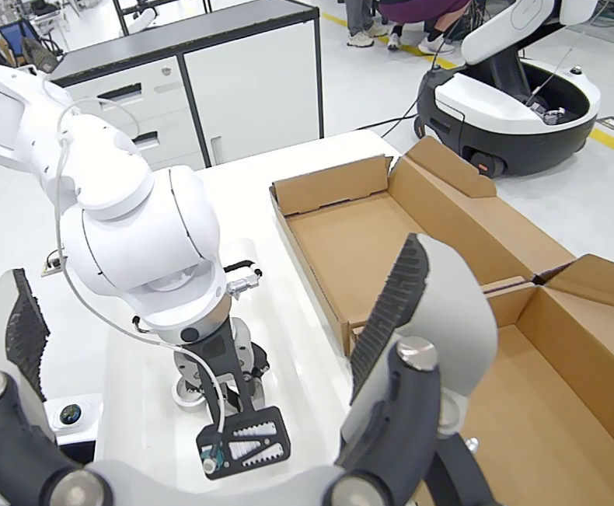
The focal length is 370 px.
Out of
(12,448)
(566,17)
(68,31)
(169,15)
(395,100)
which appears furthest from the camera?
(68,31)

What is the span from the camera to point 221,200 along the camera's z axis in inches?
29.06

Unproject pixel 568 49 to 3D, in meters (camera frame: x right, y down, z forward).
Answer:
(1.914, -1.499, 3.027)

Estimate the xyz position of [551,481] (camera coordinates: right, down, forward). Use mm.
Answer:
(217, 204, 371)

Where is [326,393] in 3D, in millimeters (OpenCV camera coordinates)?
(17, 159, 438)

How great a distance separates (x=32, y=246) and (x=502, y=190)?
7.508ft

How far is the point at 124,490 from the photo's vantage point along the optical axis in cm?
5.5

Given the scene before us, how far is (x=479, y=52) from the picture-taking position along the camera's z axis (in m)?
1.817

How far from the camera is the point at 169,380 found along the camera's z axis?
44.9 cm

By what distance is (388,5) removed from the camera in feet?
10.040

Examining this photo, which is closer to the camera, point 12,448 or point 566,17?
point 12,448

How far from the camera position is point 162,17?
3184 millimetres

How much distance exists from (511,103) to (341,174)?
1418 mm

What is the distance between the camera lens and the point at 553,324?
1.480ft

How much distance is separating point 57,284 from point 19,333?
25.74 inches

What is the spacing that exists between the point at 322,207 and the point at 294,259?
14.3 cm

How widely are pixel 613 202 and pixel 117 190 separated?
203.0cm

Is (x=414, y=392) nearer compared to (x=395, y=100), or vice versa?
(x=414, y=392)

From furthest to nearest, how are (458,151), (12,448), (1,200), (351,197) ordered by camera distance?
(1,200)
(458,151)
(351,197)
(12,448)

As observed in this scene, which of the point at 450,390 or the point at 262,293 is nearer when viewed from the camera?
the point at 450,390

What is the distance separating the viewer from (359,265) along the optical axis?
1.905 feet

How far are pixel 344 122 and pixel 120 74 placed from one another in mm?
1878

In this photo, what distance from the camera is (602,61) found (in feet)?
9.260
